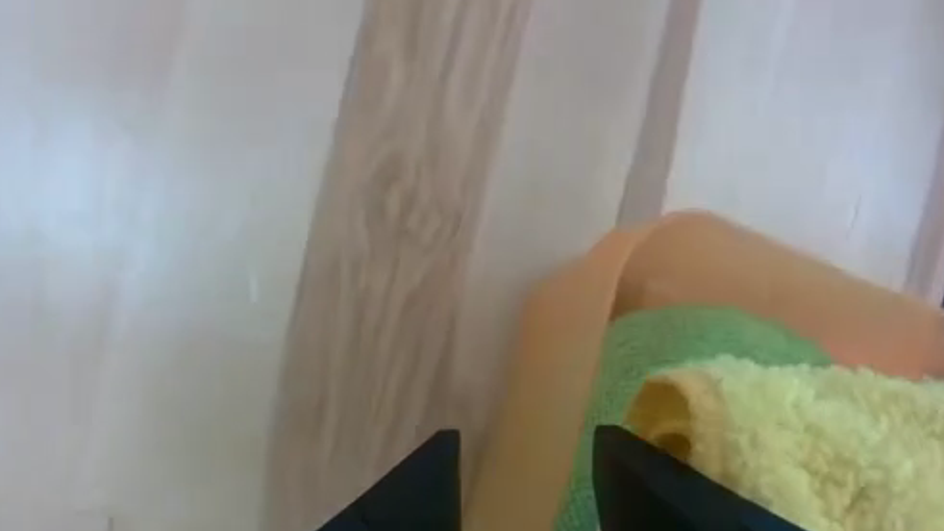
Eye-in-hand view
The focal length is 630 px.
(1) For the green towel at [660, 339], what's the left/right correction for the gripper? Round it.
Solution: 4 centimeters right.
